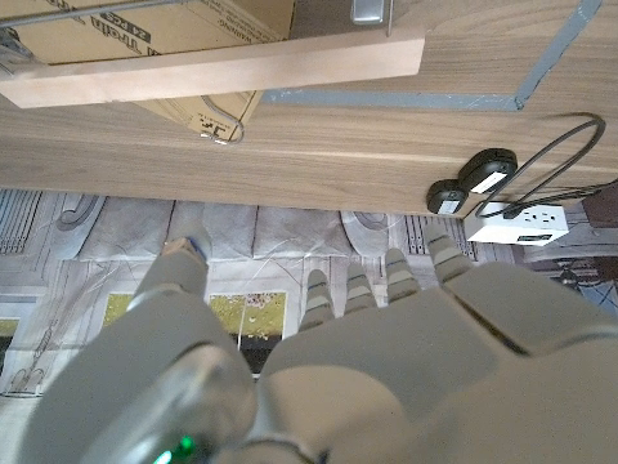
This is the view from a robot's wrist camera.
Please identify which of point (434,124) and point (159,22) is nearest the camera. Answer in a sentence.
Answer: It looks like point (159,22) is nearer.
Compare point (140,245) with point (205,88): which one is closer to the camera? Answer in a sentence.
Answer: Point (205,88) is nearer.
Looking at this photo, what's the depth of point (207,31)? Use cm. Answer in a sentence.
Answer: It's 21.0 cm away.
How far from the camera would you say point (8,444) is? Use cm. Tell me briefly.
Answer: Close to 48.0 cm.
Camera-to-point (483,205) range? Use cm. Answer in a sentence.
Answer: That's 47.5 cm.
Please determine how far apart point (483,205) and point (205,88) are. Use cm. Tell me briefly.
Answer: Close to 45.2 cm.
